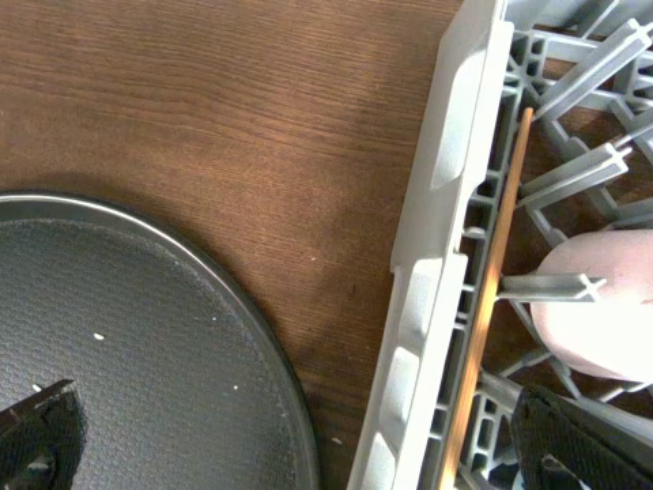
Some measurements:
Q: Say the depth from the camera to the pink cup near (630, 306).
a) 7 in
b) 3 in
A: a) 7 in
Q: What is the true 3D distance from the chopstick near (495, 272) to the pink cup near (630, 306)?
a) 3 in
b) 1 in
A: a) 3 in
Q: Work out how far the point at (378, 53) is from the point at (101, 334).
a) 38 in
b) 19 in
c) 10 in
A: c) 10 in
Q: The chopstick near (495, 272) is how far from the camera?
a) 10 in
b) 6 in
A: a) 10 in
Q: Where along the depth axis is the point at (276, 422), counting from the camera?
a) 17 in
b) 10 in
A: b) 10 in
